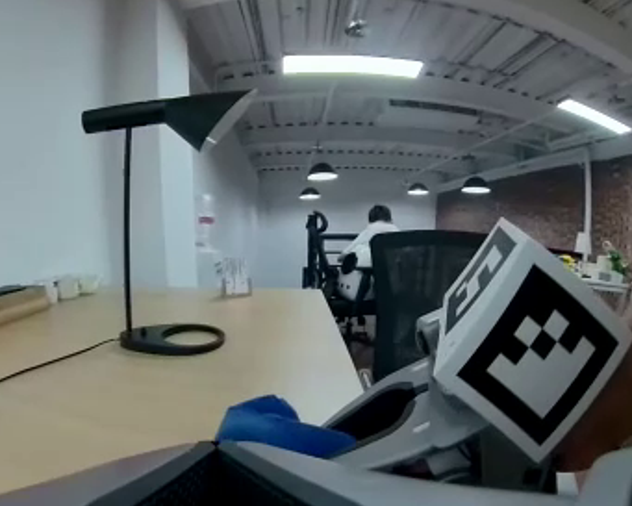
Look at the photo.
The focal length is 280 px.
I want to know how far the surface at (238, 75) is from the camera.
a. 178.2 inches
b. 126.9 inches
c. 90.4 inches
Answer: b
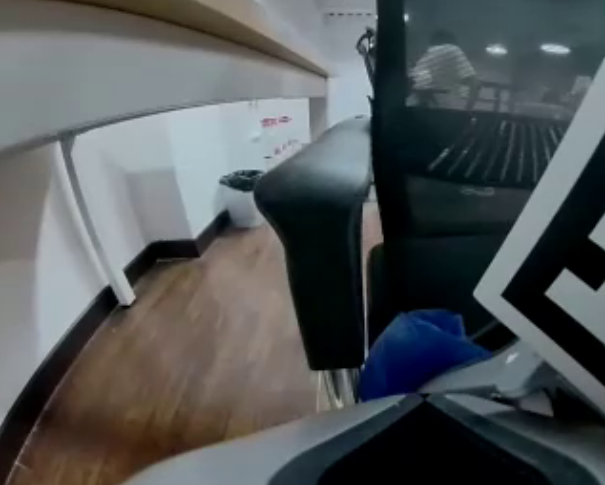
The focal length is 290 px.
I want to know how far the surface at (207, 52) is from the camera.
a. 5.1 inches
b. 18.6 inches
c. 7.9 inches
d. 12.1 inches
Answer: c
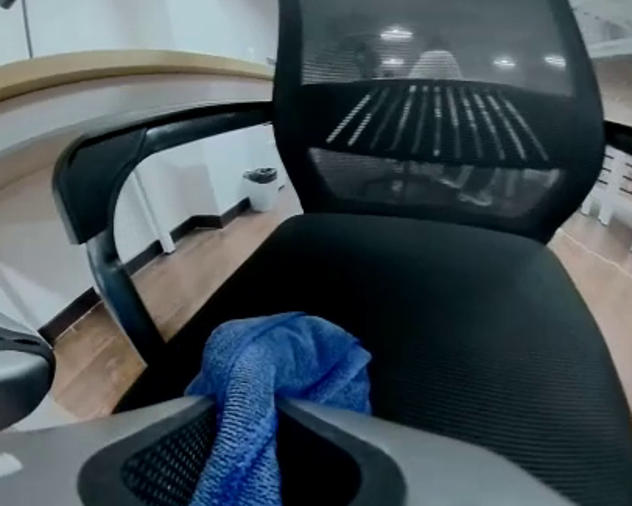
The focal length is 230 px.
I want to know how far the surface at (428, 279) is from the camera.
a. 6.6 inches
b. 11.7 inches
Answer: b
